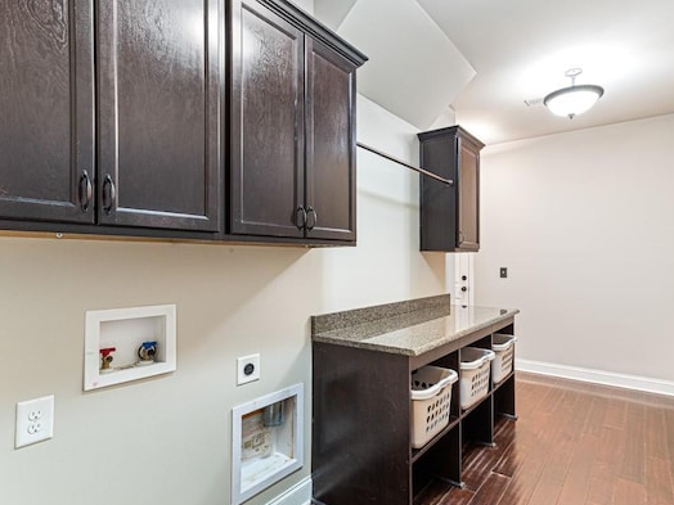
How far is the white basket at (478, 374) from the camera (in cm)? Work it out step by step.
Edges: (468, 346), (465, 410)
Physical size ≈ 39.5 cm
Apparent size = sqrt((468 - 465)^2 + (410 - 346)^2) = 64 px
Focal length ≈ 400 px
Depth = focal length * physical size / apparent size = 400 * 39.5 / 64 = 246.9 cm
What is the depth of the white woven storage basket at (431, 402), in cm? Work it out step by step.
Edges: (428, 365), (423, 447)
Physical size ≈ 39.5 cm
Apparent size = sqrt((428 - 423)^2 + (447 - 365)^2) = 82 px
Depth = focal length * physical size / apparent size = 400 * 39.5 / 82 = 192.7 cm
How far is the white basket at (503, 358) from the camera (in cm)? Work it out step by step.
Edges: (501, 333), (497, 384)
Physical size ≈ 37.9 cm
Apparent size = sqrt((501 - 497)^2 + (384 - 333)^2) = 51 px
Depth = focal length * physical size / apparent size = 400 * 37.9 / 51 = 297.3 cm
